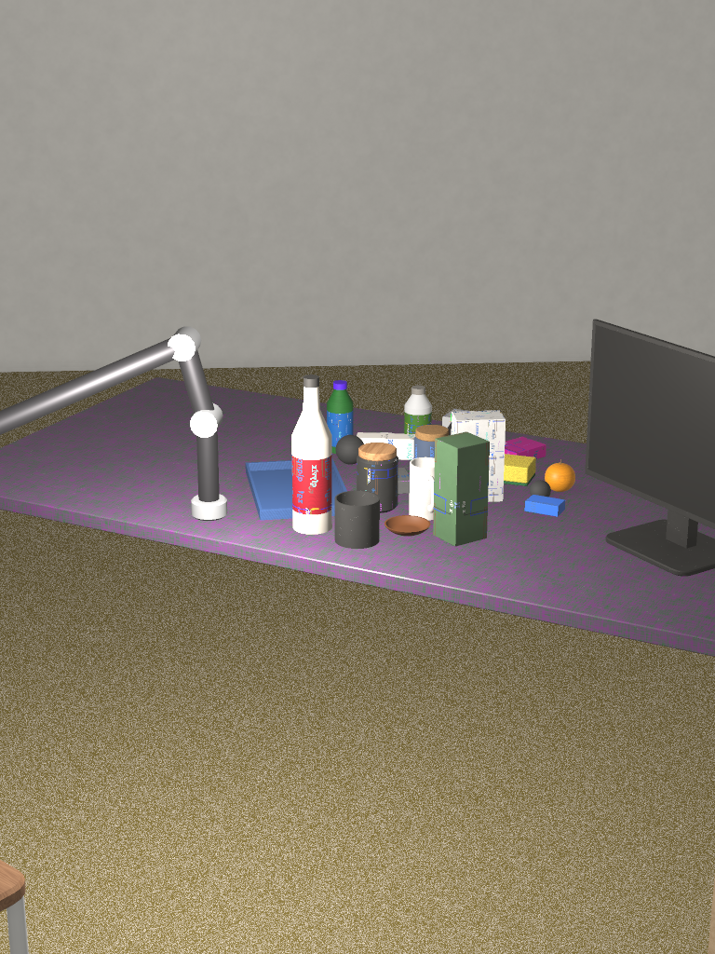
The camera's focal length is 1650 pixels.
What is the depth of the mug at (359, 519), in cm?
307.5
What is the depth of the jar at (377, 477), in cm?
330.0
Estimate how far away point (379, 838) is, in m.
3.457
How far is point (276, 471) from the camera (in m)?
3.470
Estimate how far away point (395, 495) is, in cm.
325.5
